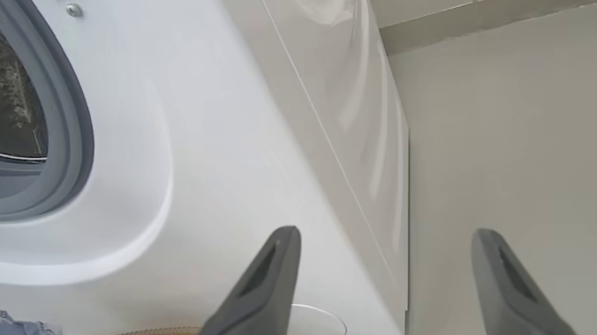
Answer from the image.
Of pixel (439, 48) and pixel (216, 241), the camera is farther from pixel (439, 48).
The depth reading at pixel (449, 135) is 61.7 centimeters.
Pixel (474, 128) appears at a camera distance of 60.4 centimeters.
